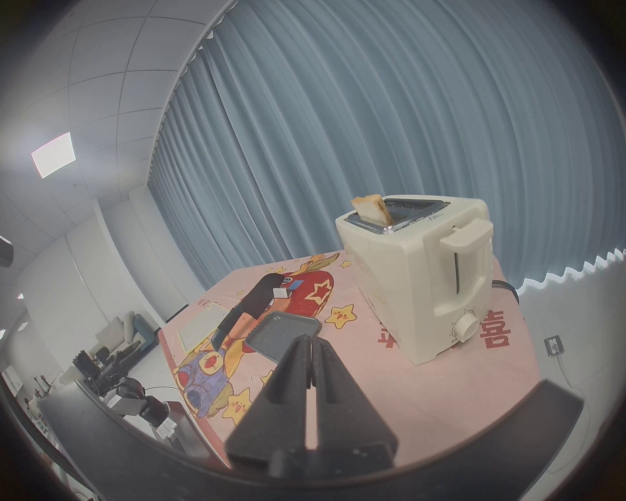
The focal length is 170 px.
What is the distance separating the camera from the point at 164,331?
57.8 centimetres

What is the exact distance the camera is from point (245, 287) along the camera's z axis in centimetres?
65.8

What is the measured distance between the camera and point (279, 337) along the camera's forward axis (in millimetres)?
314

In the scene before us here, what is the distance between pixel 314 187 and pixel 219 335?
37.36 inches

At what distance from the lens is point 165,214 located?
8.547 ft

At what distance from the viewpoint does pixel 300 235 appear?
1.31 m

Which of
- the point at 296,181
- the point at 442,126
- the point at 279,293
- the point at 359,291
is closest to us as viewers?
the point at 359,291

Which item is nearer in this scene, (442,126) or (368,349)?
(368,349)

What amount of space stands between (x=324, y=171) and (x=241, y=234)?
43.15 inches

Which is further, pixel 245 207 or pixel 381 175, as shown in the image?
pixel 245 207

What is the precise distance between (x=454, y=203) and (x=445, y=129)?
0.82m

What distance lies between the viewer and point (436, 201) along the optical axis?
0.563ft

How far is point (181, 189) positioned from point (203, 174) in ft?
2.47

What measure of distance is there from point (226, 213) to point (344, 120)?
4.562 feet

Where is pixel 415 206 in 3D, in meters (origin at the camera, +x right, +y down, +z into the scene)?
(0.137, -0.060, 0.203)

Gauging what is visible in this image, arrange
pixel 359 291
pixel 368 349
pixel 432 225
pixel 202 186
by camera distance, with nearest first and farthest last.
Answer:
pixel 432 225 < pixel 368 349 < pixel 359 291 < pixel 202 186

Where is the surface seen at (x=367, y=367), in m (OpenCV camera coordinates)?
(0.072, 0.156, 0.192)

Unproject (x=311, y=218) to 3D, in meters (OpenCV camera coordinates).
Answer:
(-0.015, -0.233, 1.204)

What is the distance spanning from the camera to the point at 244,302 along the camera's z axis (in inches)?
15.71

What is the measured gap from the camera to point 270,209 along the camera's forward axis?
1251 millimetres

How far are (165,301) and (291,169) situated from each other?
373.1 centimetres

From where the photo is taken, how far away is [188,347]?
1.305ft

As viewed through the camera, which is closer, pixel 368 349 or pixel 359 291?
pixel 368 349
